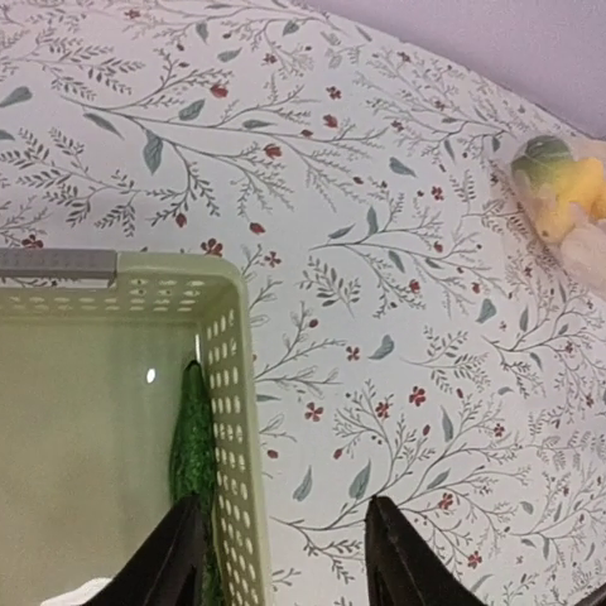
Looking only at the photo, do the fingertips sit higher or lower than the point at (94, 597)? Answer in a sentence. The fingertips are higher in the photo.
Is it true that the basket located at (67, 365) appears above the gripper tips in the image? Yes.
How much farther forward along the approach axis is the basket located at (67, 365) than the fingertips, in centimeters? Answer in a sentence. To be level with the basket located at (67, 365), the gripper must still advance 13.9 cm.
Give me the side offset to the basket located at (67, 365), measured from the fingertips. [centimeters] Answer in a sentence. The lateral shift required before the jaws line up with the basket located at (67, 365) is 13.6 cm to the left.
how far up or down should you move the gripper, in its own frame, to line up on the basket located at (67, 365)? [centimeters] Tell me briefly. Go 5.6 cm down.
